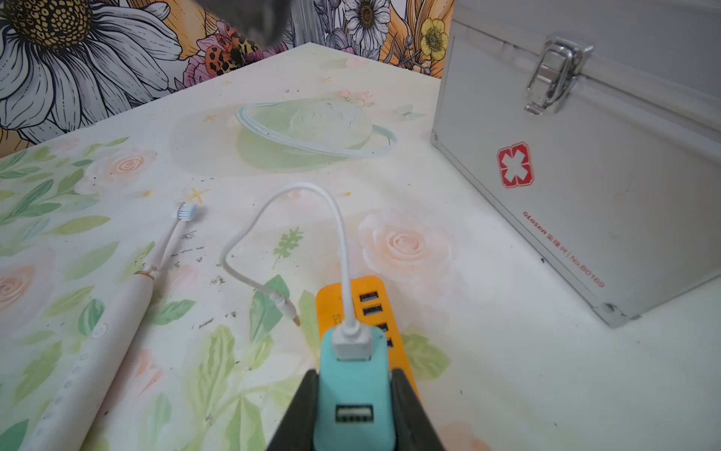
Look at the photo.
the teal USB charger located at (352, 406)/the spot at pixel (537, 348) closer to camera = The teal USB charger located at (352, 406).
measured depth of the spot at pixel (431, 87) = 427 mm.
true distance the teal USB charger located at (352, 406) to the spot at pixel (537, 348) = 167 mm.
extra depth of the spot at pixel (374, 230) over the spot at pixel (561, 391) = 87 mm.
